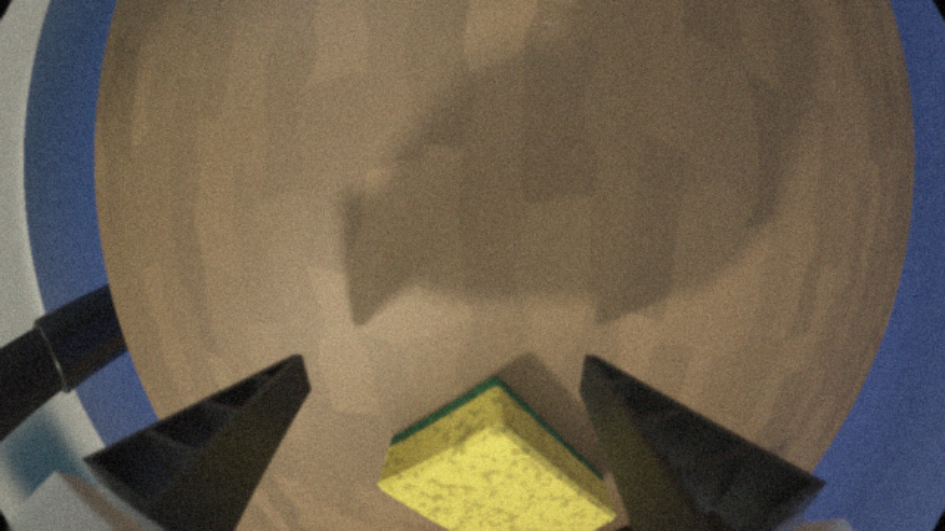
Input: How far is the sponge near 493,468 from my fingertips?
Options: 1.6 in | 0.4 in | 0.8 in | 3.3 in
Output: 1.6 in
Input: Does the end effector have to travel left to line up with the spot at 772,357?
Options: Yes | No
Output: No
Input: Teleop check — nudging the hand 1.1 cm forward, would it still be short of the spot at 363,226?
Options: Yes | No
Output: Yes
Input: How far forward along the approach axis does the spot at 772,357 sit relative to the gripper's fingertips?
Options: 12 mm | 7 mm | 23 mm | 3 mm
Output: 23 mm
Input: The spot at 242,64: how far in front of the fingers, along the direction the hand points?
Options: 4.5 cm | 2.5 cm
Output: 2.5 cm
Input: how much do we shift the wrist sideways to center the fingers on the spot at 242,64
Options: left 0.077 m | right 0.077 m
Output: left 0.077 m
